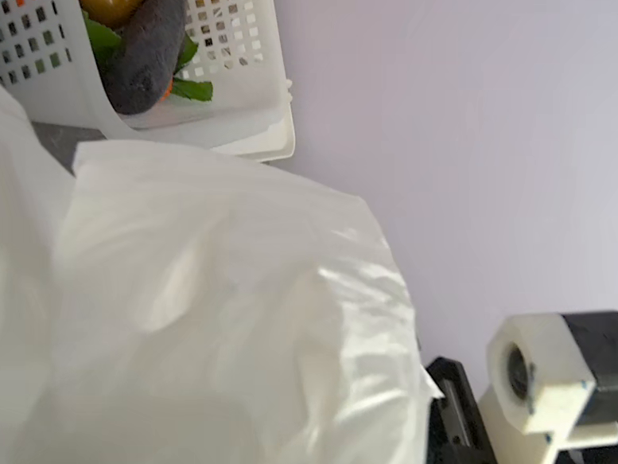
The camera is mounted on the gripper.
Operator: Tell me the distance between the camera and the spot at (610,65). Round it.
Robot: 65 cm
Operator: In the actual world, the spot at (416,175) is how far from the spot at (548,355)? Round it.
Robot: 56 cm
Operator: which is nearer, the spot at (548,355) or the spot at (537,295)
Robot: the spot at (548,355)
